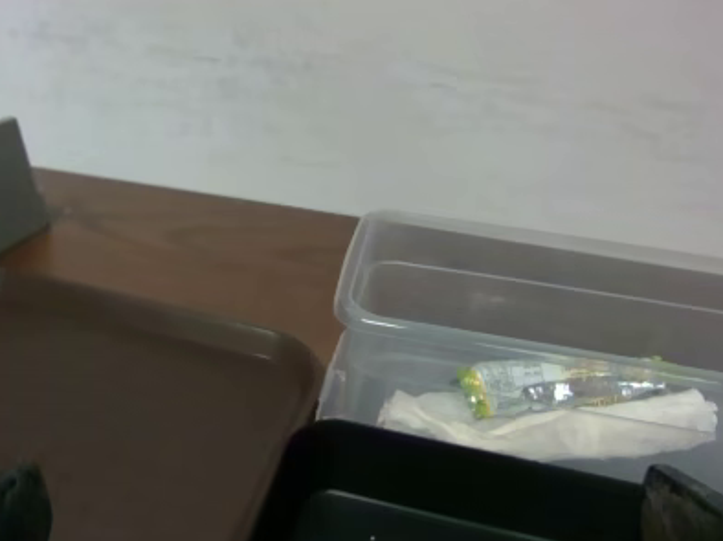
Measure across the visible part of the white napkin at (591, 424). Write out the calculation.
Real size ≈ 19.4 cm
Edges: (382, 426), (716, 423)
Apparent size = √((716 − 382)² + (426 − 423)²) = 334 px
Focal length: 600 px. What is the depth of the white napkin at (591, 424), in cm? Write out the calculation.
Depth = focal length × real size / apparent size = 600 × 19.4 / 334 = 34.9 cm
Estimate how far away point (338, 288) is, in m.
0.288
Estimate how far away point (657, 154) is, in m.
0.541
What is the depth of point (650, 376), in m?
0.348
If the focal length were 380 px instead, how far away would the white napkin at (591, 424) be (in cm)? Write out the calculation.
Depth = focal length × real size / apparent size = 380 × 19.4 / 334 = 22.1 cm
